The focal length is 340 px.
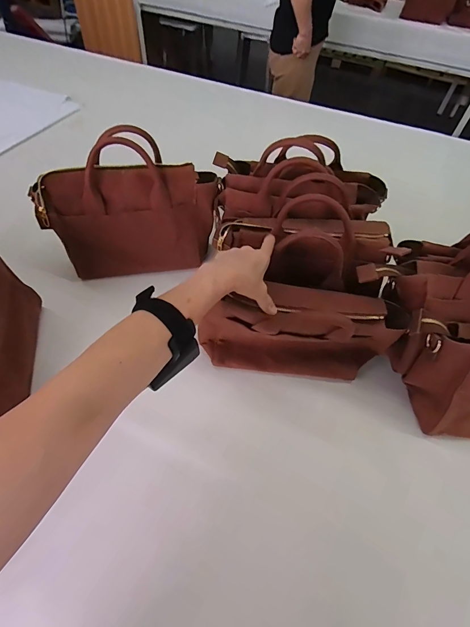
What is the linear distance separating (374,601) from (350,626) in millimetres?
38

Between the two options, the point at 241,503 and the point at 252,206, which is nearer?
the point at 241,503

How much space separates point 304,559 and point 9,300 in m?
0.540

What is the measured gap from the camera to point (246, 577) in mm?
434

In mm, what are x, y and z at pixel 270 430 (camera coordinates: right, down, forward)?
(52, 172, 506)

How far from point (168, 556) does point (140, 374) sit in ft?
0.964

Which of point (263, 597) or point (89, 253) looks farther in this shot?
point (89, 253)

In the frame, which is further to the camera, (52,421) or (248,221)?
(248,221)

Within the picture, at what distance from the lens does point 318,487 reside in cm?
46.9

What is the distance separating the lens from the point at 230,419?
51.3 cm

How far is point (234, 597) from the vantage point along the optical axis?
423 millimetres

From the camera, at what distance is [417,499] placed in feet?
1.405

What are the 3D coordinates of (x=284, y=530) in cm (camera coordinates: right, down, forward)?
(6.6, 28.8, 45.6)

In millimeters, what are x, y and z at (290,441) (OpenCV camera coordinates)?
(81, 186, 498)

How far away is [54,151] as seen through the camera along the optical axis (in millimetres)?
1064

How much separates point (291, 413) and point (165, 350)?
0.273 m

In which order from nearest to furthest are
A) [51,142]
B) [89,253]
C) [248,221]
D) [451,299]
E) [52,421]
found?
1. [52,421]
2. [451,299]
3. [248,221]
4. [89,253]
5. [51,142]

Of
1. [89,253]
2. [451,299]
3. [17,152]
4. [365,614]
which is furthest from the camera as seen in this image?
[17,152]

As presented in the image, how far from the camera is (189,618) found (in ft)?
1.339

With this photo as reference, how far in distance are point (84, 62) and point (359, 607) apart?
1472 mm

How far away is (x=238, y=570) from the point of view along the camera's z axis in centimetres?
43.8

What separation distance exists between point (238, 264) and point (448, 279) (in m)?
0.293

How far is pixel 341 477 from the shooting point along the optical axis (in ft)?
1.527
